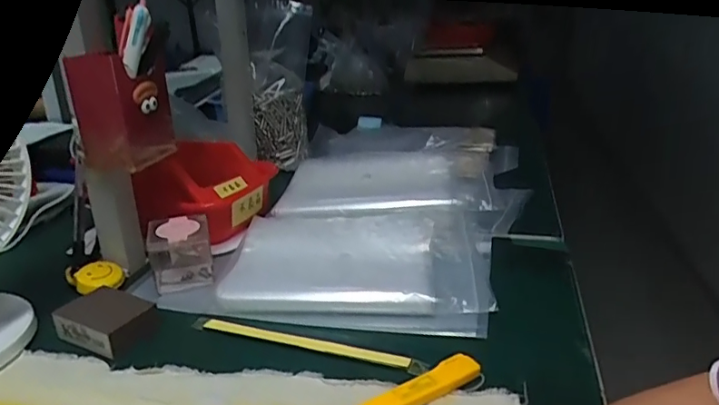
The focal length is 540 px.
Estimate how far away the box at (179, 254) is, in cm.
52.3
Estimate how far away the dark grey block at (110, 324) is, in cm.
44.2
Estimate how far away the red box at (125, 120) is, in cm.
48.1
